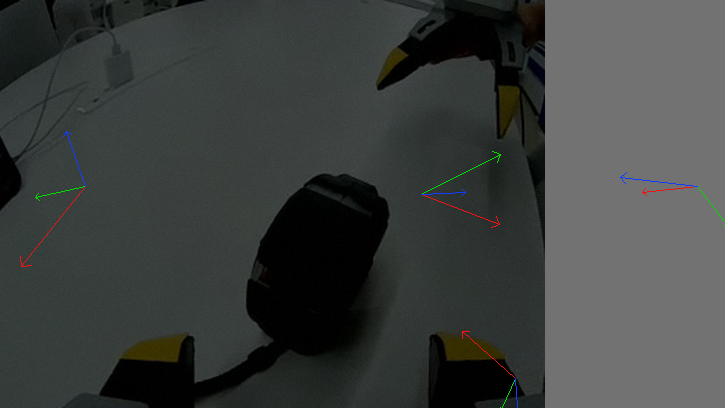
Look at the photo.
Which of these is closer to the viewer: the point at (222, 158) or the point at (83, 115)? point at (222, 158)
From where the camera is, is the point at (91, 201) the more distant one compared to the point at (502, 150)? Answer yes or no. no
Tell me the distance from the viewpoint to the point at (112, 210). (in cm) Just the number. 22.9
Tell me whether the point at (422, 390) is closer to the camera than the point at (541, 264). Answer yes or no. yes
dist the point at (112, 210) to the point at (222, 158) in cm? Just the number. 11.4
